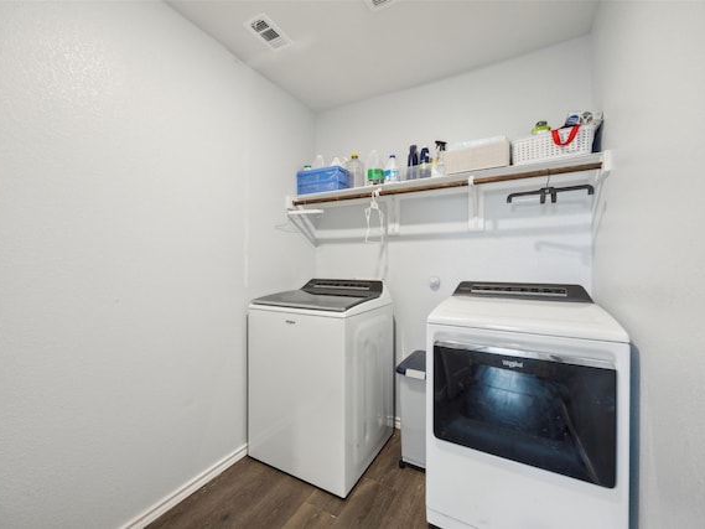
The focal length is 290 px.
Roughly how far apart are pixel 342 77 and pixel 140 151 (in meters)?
1.37

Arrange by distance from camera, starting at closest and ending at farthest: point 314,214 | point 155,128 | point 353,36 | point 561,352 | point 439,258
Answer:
1. point 561,352
2. point 155,128
3. point 353,36
4. point 439,258
5. point 314,214

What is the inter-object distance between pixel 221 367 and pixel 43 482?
2.50ft

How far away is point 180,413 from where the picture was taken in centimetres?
145

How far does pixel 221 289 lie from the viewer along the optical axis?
1670 millimetres

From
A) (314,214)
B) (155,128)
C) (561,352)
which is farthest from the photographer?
(314,214)

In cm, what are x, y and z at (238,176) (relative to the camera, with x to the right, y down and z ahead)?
(-71, -54, 178)

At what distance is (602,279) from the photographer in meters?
1.45

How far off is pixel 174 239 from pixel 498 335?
1534 mm

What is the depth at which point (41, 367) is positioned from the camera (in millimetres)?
1001

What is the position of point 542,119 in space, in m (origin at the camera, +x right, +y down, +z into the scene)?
(1.11, -0.85, 1.78)

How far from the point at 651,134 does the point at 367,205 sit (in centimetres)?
152

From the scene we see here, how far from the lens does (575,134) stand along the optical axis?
1.43 m

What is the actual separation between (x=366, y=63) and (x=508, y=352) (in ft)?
6.01

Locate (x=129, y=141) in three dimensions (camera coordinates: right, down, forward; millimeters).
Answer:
(-986, -540, 1255)

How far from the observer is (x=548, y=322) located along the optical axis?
113 cm

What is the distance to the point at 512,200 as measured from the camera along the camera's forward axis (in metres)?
1.81

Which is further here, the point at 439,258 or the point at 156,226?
the point at 439,258

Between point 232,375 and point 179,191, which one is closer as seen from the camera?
point 179,191

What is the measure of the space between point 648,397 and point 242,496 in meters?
1.76

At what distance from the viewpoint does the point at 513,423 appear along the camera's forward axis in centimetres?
117

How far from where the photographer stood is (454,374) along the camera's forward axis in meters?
1.25

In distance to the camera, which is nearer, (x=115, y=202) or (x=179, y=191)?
(x=115, y=202)
